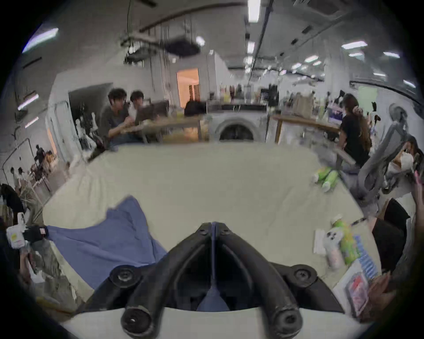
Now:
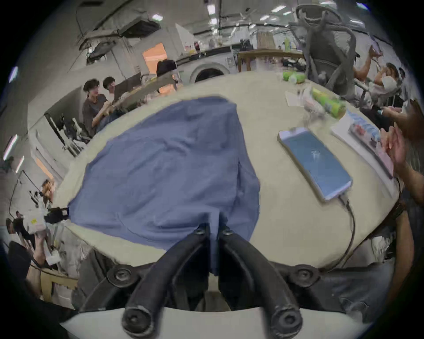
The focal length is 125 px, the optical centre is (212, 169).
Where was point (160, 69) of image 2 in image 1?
[190, 109]
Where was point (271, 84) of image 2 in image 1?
[305, 192]
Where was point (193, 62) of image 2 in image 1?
[224, 111]
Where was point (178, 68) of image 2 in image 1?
[208, 114]
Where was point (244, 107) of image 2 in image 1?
[274, 247]
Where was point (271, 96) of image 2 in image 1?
[303, 227]
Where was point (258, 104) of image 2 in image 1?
[288, 243]
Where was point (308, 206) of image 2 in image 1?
out of view
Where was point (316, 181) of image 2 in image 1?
out of view
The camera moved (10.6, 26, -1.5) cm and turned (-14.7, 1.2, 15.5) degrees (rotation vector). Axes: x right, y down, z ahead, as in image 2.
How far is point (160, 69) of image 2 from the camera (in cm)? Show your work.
In image 1: (190, 109)
Lens distortion: too large to triangulate
Depth by eye ≈ 94.2 cm
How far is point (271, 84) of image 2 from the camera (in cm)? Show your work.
In image 1: (305, 192)
Lens distortion: too large to triangulate
Depth by eye ≈ 43.5 cm
